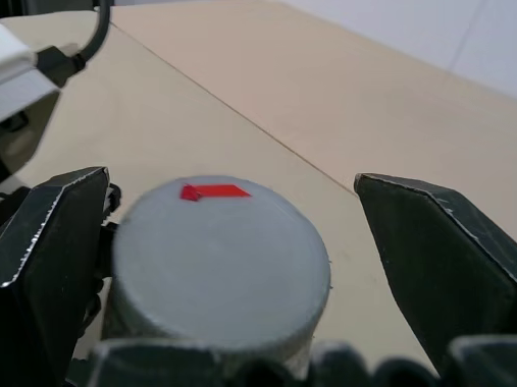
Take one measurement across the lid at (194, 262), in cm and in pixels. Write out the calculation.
Actual size ≈ 4.8 cm
Edges: (113, 247), (330, 289)
Size in the image = √((330 − 113)² + (289 − 247)²) = 221 px
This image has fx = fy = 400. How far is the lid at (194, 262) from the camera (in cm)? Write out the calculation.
Distance = focal length × actual size ÷ size in the image = 400 × 4.8 ÷ 221 = 8.7 cm
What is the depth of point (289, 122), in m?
0.409
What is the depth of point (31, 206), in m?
0.071
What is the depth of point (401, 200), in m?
0.082
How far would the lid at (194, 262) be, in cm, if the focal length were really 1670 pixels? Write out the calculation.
Distance = focal length × actual size ÷ size in the image = 1670 × 4.8 ÷ 221 = 36.3 cm
